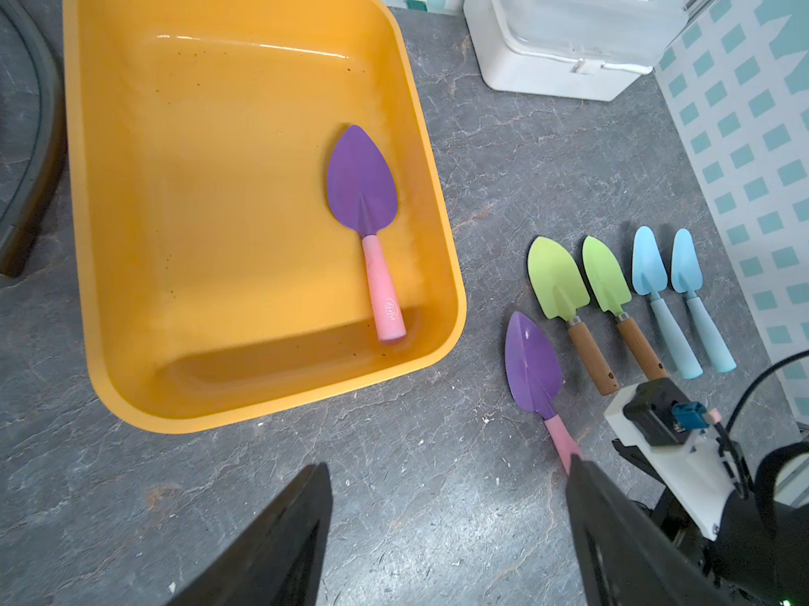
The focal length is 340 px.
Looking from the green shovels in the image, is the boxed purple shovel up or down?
Up.
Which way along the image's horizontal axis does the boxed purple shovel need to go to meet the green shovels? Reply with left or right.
Right.
